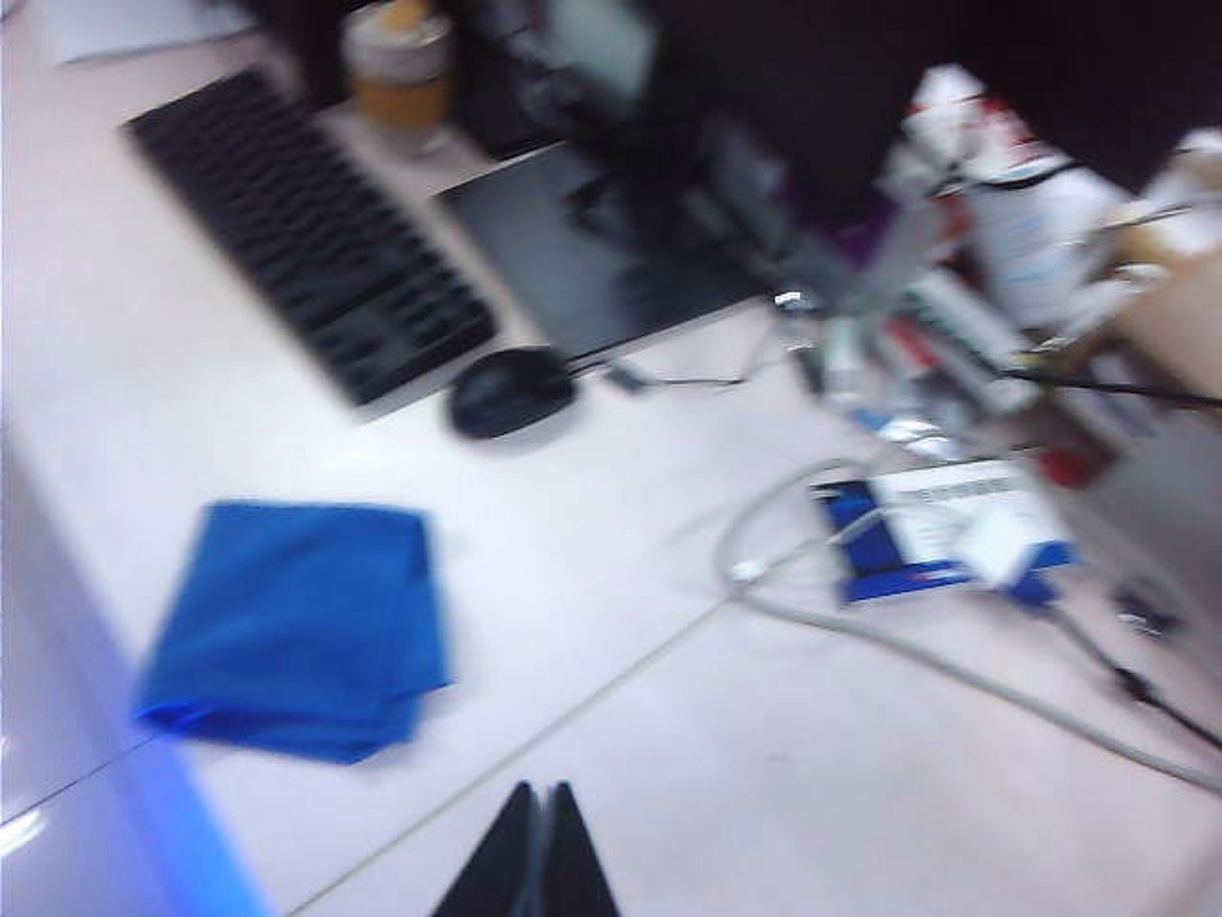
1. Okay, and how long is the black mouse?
4.1 inches
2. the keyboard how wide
5.4 inches
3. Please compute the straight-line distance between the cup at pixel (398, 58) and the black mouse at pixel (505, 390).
12.4 inches
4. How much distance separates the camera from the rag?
21.2 inches
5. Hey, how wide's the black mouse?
2.4 inches
